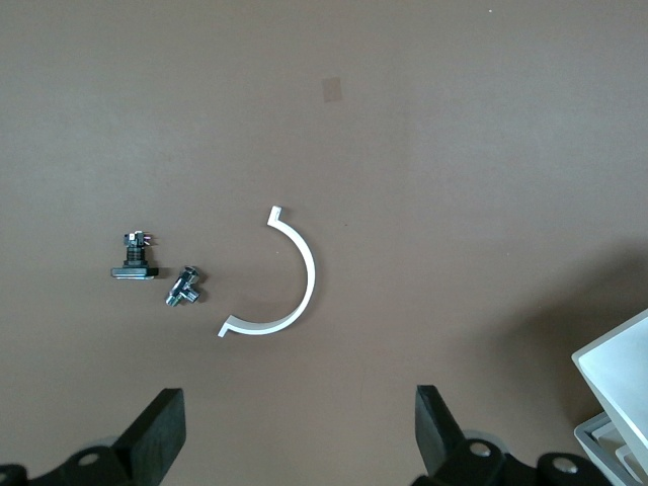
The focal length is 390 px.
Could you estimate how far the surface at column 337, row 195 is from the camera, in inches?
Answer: About 20.5 in.
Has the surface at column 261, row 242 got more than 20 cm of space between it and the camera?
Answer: Yes.
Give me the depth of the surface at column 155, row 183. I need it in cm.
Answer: About 53.2 cm.
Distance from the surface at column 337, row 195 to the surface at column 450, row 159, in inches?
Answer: About 6.0 in.
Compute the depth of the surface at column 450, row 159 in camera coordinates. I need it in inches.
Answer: About 19.9 in.
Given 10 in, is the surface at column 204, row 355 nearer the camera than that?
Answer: No.
